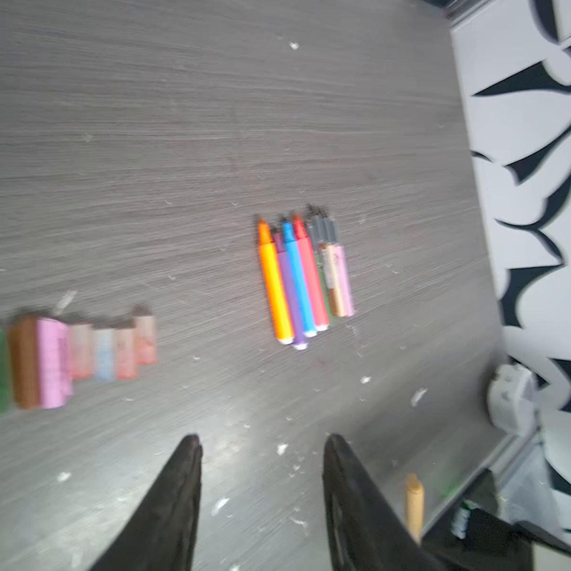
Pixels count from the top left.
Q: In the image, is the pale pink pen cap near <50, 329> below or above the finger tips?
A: above
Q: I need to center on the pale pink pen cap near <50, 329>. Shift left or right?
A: left
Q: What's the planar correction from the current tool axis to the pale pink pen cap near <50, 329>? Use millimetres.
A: 146 to the left, then 46 down
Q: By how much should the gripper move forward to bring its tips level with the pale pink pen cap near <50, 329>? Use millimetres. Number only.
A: 124
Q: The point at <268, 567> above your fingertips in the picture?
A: no
